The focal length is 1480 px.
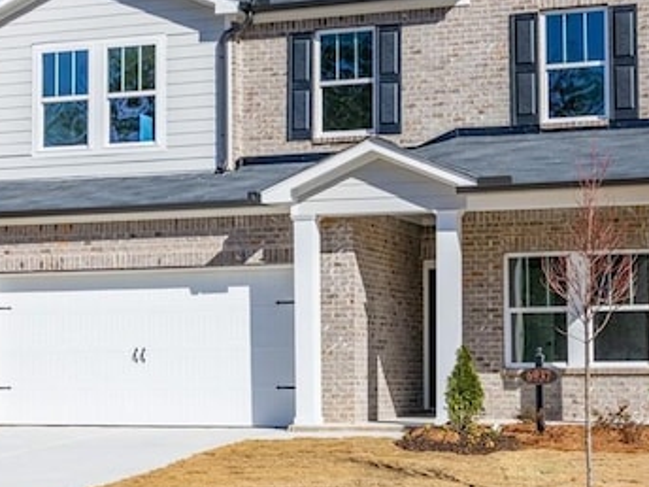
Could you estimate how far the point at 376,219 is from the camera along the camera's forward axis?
70.3 feet

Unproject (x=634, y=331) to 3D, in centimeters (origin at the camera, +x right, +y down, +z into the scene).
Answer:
(429, 121, 2045)

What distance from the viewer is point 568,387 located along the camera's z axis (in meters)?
20.6

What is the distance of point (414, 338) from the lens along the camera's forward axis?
22718 mm

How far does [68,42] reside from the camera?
949 inches

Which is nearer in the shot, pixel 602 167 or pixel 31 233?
pixel 602 167

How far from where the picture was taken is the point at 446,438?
17.7m

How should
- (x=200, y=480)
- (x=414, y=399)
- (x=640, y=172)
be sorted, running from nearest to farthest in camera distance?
(x=200, y=480), (x=640, y=172), (x=414, y=399)

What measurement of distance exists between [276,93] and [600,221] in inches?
227

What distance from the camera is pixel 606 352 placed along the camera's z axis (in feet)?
67.4

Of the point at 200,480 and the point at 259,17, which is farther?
the point at 259,17

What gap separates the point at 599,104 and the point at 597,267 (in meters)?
3.08

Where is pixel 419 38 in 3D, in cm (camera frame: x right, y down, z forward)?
(144, -311, 2247)

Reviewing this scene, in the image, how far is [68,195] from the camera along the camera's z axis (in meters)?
22.9

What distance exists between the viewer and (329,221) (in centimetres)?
2075

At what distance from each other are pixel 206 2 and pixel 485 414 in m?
7.81

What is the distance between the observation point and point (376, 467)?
644 inches

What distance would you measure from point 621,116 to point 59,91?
9072mm

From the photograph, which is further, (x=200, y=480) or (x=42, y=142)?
(x=42, y=142)

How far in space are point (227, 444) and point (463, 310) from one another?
4.39m

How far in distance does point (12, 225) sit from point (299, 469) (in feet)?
27.0

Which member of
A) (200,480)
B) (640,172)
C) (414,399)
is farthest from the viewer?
(414,399)

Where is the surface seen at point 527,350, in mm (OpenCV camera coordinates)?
(2895, 1522, 21081)
